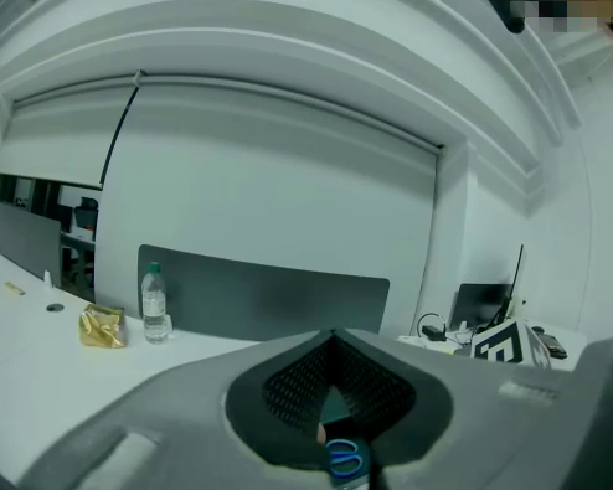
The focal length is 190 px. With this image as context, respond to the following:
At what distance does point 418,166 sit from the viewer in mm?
905

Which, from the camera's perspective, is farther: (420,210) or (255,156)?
(420,210)

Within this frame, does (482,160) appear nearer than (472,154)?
No

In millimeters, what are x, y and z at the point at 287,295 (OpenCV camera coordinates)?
(-60, 153, 561)

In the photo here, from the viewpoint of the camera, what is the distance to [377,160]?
86.5 cm

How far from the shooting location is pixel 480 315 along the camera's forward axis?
0.74 metres

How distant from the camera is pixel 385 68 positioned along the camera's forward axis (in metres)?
0.64

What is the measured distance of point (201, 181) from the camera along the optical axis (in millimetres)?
752

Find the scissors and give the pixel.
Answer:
(344,459)

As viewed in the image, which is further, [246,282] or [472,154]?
[472,154]

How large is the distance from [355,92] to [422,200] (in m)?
0.68

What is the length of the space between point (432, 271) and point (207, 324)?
3.497 ft

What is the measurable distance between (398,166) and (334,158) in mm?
371

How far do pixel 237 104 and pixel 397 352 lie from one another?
3.439ft

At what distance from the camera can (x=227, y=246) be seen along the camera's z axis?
0.79m

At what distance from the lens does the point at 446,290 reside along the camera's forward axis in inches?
31.01

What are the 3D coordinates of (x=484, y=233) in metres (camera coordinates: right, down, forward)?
(1.065, -0.062, 0.827)

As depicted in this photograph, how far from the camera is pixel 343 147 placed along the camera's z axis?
834 mm
